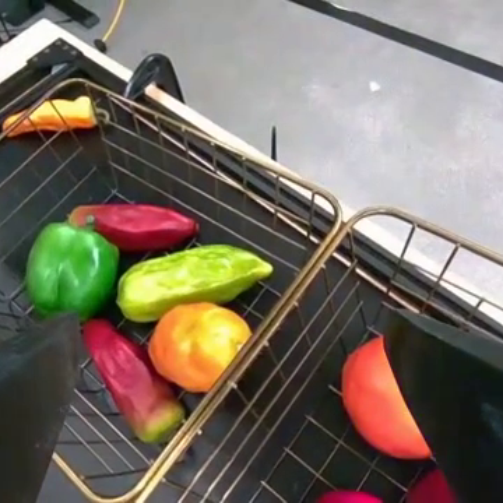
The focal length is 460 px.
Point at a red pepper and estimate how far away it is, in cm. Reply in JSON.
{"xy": [141, 224], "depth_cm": 42.4}
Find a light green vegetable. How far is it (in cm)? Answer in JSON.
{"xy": [190, 280], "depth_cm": 36.3}
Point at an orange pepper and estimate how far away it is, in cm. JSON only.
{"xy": [53, 115], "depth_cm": 53.6}
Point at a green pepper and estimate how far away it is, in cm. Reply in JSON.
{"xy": [71, 268], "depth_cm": 37.2}
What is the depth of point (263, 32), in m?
1.905
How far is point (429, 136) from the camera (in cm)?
147.0
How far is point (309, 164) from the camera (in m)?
1.509
